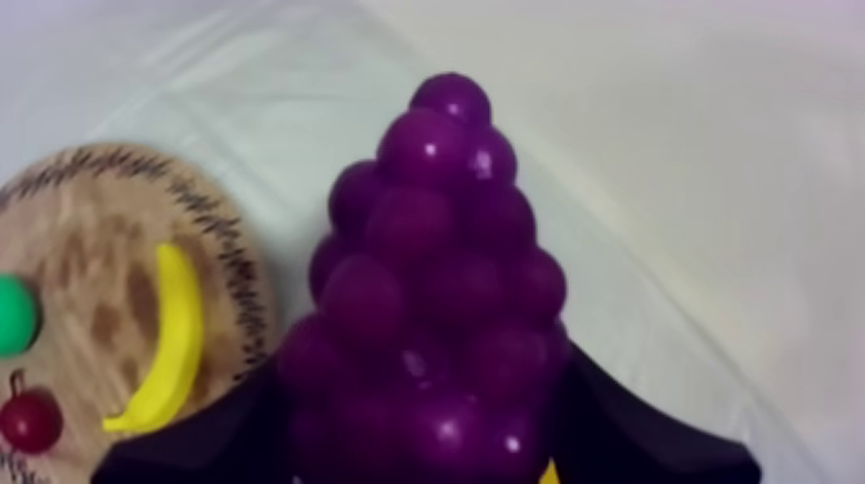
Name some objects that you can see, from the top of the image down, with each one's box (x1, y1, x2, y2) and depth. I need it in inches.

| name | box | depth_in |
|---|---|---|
| round wooden board | [0, 144, 278, 484] | 12.8 |
| yellow banana | [103, 243, 205, 433] | 11.5 |

